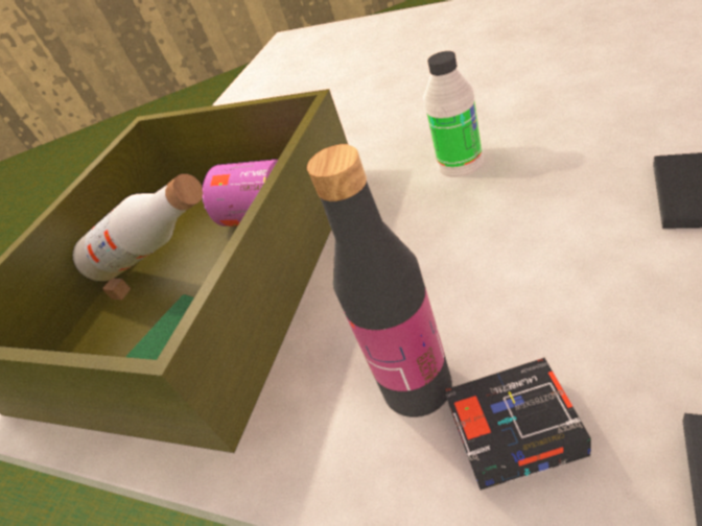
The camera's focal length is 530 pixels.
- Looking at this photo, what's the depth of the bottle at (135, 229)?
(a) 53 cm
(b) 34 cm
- a
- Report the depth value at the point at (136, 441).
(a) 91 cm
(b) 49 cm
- b
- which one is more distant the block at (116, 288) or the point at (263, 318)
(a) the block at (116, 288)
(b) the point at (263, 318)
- a
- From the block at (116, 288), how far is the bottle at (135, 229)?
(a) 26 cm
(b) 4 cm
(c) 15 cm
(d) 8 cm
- c
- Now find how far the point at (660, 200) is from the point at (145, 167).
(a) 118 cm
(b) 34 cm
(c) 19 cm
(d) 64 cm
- d
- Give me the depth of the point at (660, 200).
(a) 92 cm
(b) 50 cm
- b
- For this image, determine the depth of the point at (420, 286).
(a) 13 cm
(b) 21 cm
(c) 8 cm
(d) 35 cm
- d
